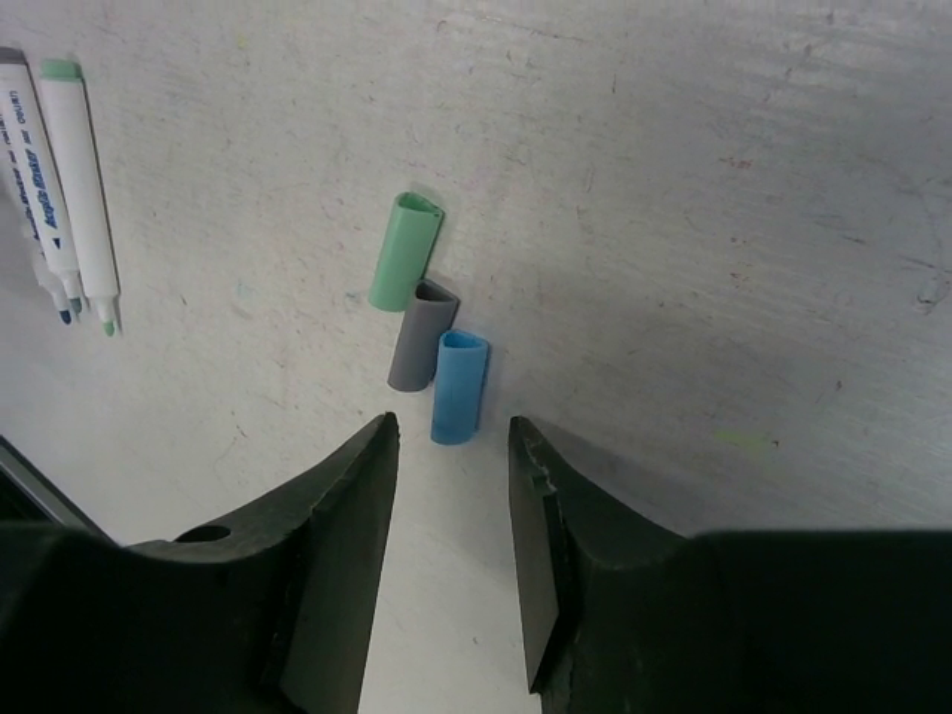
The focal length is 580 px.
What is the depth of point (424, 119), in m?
0.144
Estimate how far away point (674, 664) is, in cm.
3.9
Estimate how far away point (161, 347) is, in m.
0.254
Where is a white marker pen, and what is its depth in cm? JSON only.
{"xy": [61, 78], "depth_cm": 21.7}
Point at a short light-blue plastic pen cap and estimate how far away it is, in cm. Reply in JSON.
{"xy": [464, 353], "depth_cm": 14.9}
